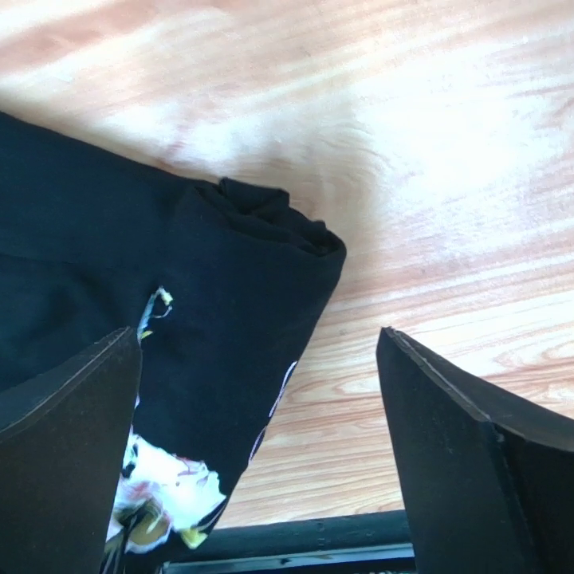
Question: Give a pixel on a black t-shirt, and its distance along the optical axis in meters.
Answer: [32, 263], 0.256 meters

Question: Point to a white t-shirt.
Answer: I don't see any white t-shirt in this image.

